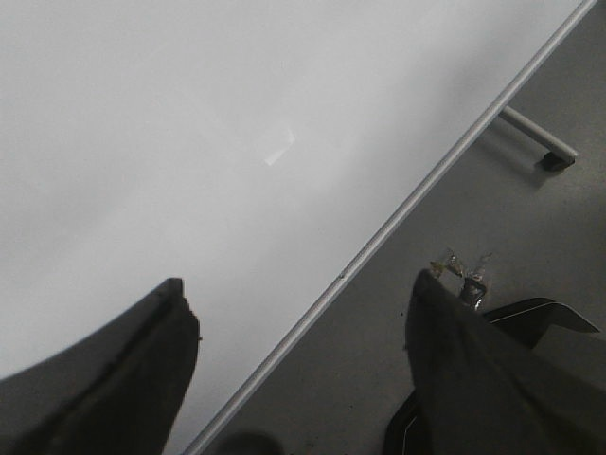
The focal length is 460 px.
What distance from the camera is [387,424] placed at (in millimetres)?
1028

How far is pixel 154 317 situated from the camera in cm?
9.5

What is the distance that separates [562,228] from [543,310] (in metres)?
0.283

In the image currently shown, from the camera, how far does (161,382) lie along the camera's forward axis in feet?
0.313

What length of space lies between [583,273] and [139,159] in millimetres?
1128

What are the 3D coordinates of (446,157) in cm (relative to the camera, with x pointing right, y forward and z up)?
(14.2, 46.4, 4.8)

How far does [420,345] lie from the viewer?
0.365ft

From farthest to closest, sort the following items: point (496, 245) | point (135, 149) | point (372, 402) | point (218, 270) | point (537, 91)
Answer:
point (537, 91) → point (496, 245) → point (372, 402) → point (218, 270) → point (135, 149)

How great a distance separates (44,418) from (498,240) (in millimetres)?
1193

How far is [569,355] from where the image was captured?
763mm

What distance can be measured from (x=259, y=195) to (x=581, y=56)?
128.2 centimetres

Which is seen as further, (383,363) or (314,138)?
(383,363)

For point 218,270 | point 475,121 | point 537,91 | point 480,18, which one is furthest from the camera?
point 537,91

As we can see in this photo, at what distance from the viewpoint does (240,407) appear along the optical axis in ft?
1.364

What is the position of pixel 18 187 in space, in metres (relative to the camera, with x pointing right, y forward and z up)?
(-0.152, 0.249, 0.010)

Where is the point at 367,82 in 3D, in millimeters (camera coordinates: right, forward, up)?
(51, 370, 98)

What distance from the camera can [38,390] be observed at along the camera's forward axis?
7.0 cm

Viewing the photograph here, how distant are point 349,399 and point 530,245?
565 millimetres

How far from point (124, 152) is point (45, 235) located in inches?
2.52

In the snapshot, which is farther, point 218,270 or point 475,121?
point 475,121

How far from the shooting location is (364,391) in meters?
1.055

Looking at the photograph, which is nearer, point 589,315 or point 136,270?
point 136,270

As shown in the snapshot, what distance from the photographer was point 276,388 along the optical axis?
1.071 m
